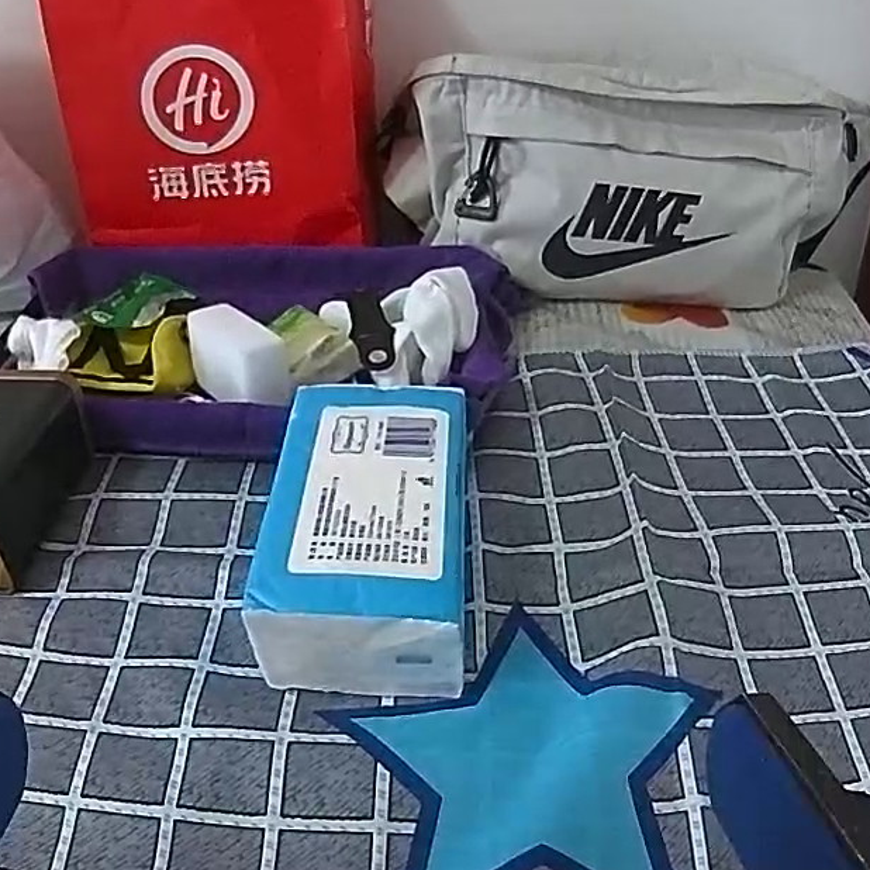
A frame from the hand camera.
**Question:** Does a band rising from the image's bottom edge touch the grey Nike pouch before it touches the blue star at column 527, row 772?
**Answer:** no

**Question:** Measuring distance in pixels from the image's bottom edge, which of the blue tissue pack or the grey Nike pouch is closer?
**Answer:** the blue tissue pack

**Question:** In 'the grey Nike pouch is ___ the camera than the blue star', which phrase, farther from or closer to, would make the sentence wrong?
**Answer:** closer to

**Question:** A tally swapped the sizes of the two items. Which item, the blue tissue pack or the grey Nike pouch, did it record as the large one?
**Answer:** the blue tissue pack

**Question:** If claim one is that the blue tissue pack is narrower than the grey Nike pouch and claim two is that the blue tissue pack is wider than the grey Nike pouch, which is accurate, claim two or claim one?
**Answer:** claim one

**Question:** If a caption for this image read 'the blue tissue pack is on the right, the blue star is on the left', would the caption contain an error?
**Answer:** yes

